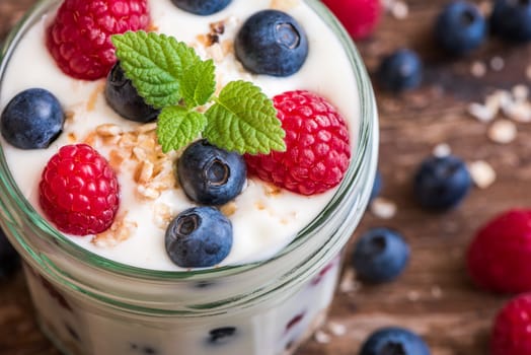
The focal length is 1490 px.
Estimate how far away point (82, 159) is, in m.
0.285
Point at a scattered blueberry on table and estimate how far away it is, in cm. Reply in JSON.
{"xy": [380, 256], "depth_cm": 35.7}
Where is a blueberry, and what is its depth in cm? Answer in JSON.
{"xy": [272, 44], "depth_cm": 29.9}
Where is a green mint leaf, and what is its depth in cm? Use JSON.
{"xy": [155, 65], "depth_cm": 29.2}
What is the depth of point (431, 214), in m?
0.375
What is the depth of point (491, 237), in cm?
35.9
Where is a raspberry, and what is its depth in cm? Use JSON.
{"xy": [306, 146], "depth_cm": 29.0}
